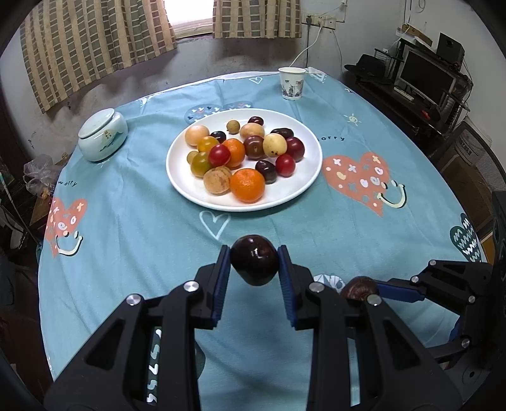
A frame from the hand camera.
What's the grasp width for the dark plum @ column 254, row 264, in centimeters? 2.8 cm, roughly.
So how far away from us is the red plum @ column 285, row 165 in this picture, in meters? 0.280 m, roughly.
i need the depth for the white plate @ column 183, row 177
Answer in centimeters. 29.0 cm.
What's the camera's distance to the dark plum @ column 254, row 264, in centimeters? Looks like 10.8 cm.
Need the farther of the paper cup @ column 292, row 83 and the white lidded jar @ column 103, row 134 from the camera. My answer is the paper cup.
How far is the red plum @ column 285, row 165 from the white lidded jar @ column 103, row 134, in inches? 15.0 in or so.
